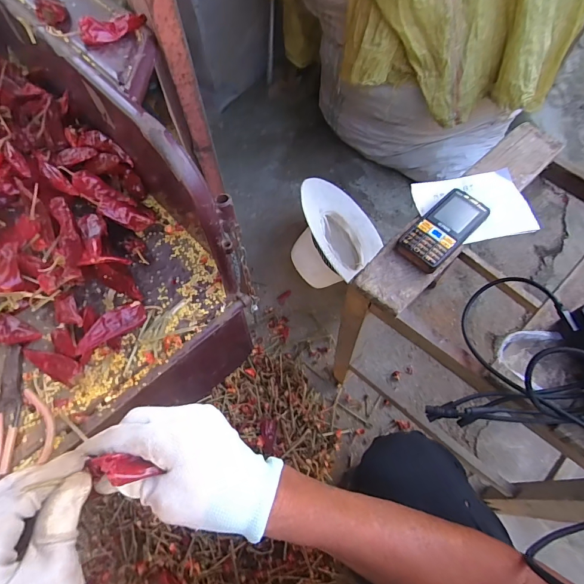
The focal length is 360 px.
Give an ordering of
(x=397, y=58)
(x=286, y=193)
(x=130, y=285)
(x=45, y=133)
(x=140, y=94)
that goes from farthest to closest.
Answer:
(x=286, y=193)
(x=397, y=58)
(x=45, y=133)
(x=130, y=285)
(x=140, y=94)

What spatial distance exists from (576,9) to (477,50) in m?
0.221

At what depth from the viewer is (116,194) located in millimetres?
529

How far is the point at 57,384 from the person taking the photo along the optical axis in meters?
0.440

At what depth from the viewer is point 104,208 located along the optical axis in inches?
20.12

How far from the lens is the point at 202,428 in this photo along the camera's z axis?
28.9cm

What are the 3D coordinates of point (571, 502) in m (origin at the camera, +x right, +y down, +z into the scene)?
(0.345, 0.260, 0.457)

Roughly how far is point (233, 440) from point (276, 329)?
0.584 meters

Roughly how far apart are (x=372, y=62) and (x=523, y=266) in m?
0.610

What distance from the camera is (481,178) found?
52.8cm

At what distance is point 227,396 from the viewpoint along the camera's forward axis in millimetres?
731

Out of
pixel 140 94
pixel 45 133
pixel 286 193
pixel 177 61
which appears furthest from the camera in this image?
pixel 286 193

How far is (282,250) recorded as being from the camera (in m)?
0.989

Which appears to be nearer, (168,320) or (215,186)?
(168,320)

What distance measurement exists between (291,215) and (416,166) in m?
0.377

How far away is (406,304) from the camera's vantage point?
1.425 ft

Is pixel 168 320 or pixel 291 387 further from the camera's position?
pixel 291 387

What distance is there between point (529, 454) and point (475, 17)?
82.8 cm

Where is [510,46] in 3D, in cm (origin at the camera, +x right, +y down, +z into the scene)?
(41.6, -46.9, 70.5)

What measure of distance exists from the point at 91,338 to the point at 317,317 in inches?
21.64

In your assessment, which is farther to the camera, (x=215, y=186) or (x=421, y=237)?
(x=215, y=186)

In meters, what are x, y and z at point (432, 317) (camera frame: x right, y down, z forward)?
(0.339, 0.062, 0.887)

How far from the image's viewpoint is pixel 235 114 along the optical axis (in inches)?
48.98
